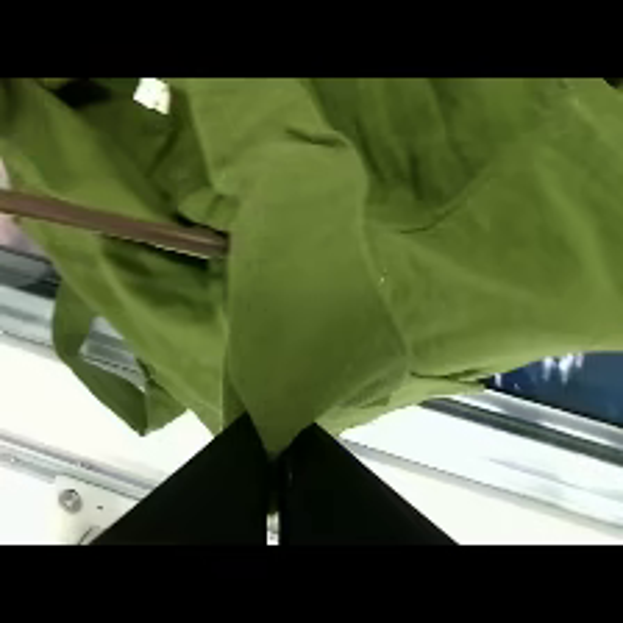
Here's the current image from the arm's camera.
**Question:** Estimate the distance between the camera and point (x=198, y=443). In m, please. Tell me briefly.
**Answer:** 0.475 m from the camera.

**Question:** What is the true 3D distance from point (x=574, y=440) to point (x=585, y=418), in m? Tell me briefly.
**Answer:** Approximately 0.017 m.

**Question:** Point (x=424, y=499) from point (x=198, y=443), distance, in m? Tell me briefly.
**Answer:** About 0.167 m.

**Question:** Say whether point (x=424, y=499) is located less than 0.7 m from the camera that shot this. Return a boolean.
**Answer:** True

**Question:** the depth at point (x=574, y=440), in m? Answer in a sentence.
**Answer:** That's 0.406 m.

